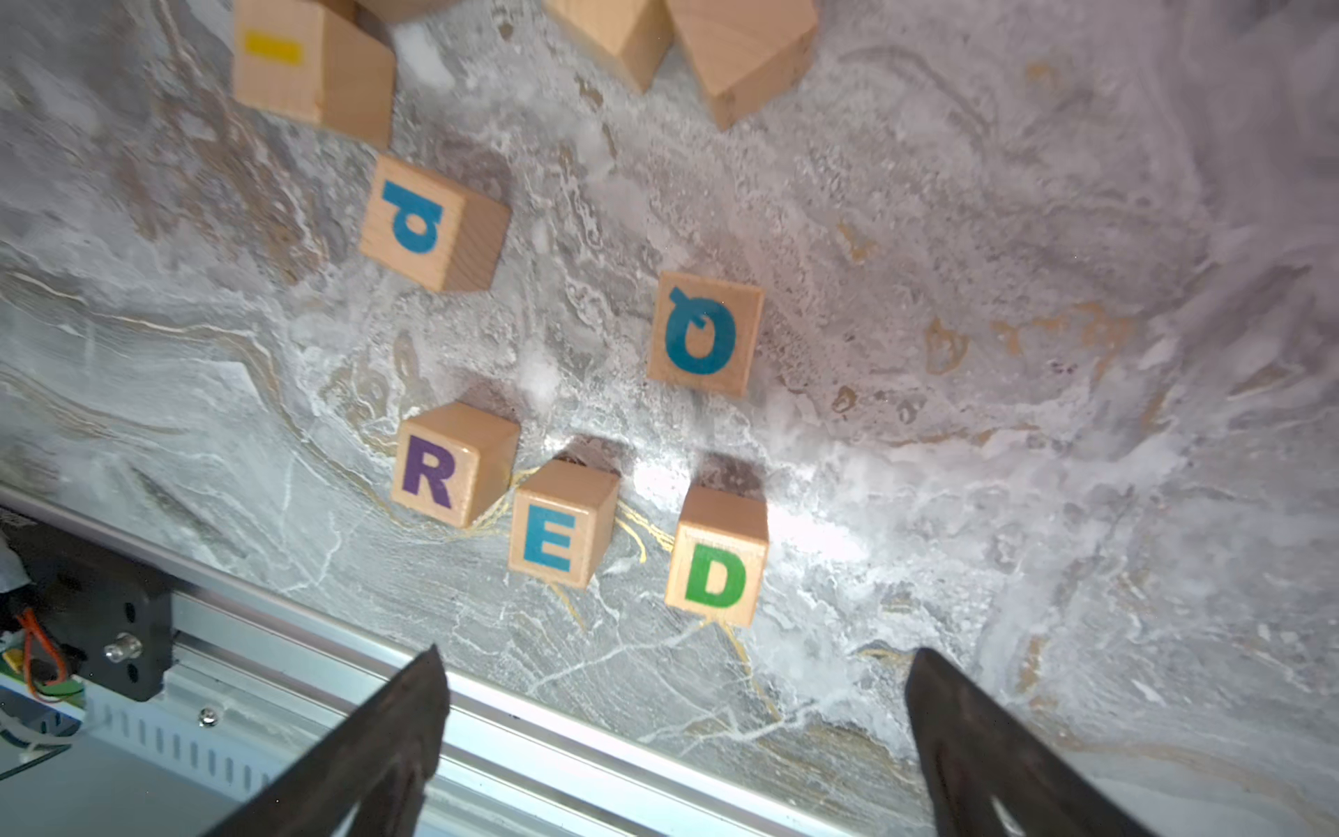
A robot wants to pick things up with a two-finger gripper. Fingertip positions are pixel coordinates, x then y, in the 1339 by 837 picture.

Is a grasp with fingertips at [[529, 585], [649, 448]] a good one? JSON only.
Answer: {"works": true}

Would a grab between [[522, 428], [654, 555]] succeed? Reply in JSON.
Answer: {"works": false, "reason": "blocked"}

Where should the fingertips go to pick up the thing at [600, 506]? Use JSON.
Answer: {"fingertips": [[528, 579], [617, 425]]}

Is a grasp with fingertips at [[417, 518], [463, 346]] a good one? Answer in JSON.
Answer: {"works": true}

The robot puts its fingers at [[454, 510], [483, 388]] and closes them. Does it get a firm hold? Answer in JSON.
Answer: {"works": true}

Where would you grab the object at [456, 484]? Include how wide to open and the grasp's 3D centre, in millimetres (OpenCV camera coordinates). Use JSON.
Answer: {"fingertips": [[455, 534], [474, 356]], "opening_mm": 69, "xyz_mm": [-79, 14, 181]}

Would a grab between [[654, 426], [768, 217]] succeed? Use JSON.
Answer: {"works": true}

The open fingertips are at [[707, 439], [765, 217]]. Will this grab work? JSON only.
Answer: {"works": true}

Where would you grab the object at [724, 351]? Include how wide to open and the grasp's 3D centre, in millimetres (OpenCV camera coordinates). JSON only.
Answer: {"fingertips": [[632, 315], [788, 344]], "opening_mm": 52, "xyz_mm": [13, -25, 156]}

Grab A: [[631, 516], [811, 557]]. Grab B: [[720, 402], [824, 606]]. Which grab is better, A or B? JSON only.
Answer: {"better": "A", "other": "slips"}

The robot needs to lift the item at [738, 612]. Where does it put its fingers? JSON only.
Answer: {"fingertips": [[650, 522], [789, 557]]}

